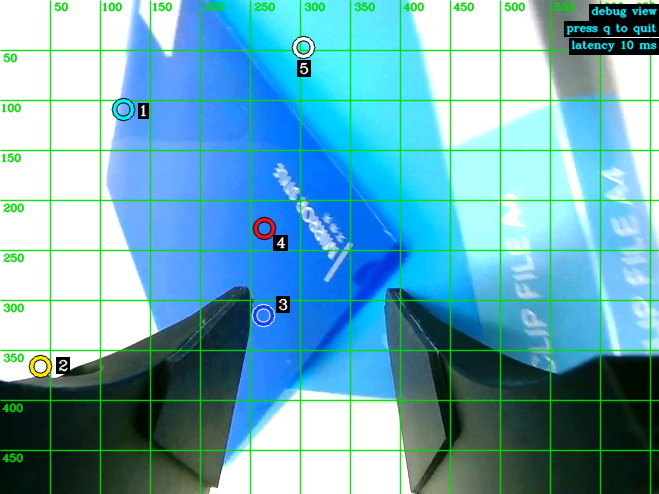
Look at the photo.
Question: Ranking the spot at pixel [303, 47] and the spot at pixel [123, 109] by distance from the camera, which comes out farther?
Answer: The spot at pixel [123, 109]

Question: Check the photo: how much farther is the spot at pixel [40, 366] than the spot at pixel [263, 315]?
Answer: 158 mm

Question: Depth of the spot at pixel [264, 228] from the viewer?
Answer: 197 mm

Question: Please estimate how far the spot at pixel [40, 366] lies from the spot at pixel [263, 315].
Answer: 289 mm

